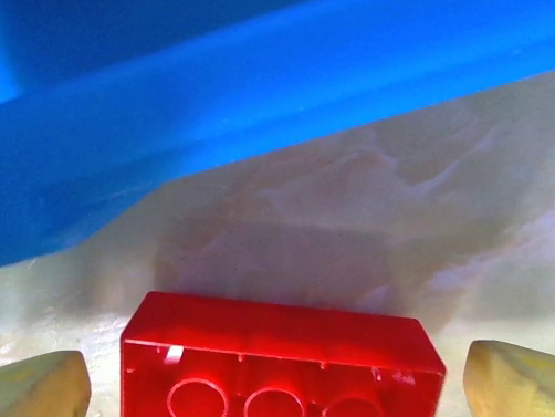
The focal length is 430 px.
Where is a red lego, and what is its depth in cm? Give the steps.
Pixel: (229, 381)
Edge pixels: (122, 377), (443, 377)
Size in pixels = 443 − 122 = 321 px
Actual size ≈ 6.4 cm
Distance from the camera = focal length × actual size / size in pixels = 430 × 6.4 / 321 = 8.6 cm
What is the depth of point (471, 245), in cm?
10.0
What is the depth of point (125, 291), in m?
0.106
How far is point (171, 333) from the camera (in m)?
0.086
